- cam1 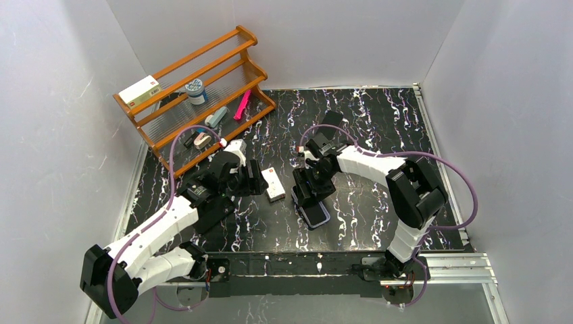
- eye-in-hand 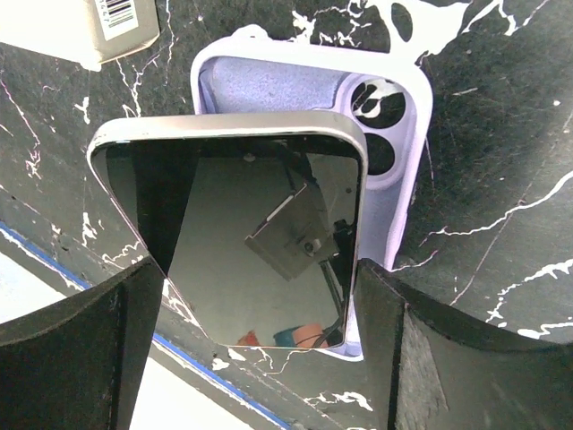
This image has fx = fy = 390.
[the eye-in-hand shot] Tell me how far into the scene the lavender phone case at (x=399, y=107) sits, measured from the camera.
0.116 m
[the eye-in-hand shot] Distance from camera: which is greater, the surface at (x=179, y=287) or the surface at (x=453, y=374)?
the surface at (x=179, y=287)
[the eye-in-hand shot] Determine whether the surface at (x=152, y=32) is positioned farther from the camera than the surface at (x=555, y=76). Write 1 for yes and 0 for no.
1
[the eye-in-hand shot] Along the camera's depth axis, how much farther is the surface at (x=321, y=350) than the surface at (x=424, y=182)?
0.098 m
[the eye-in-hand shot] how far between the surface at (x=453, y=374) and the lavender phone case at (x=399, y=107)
0.077 m
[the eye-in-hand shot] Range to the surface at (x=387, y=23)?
0.104 m
